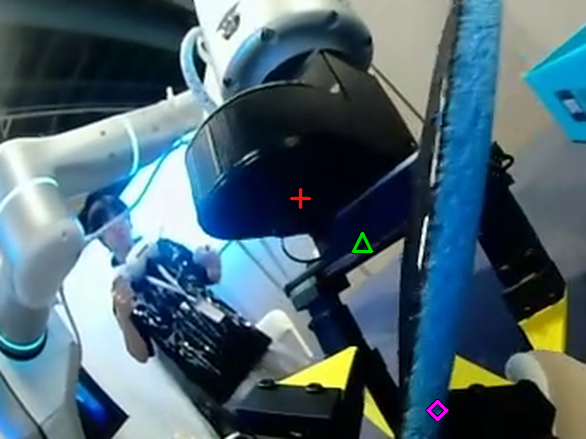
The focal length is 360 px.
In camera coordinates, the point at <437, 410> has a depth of 6 cm.
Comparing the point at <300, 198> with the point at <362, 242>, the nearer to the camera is the point at <300, 198>.
